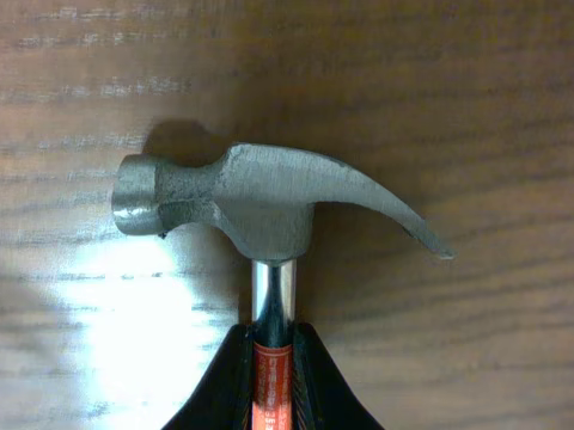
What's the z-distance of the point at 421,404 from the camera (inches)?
Around 4.3 in
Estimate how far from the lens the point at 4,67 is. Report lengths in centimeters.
Around 7.7 cm
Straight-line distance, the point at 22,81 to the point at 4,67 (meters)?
Around 0.004 m
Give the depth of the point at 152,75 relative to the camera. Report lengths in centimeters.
Around 7.9 cm
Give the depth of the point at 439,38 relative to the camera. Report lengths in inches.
Around 3.1 in
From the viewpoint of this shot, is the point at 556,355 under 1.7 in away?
No
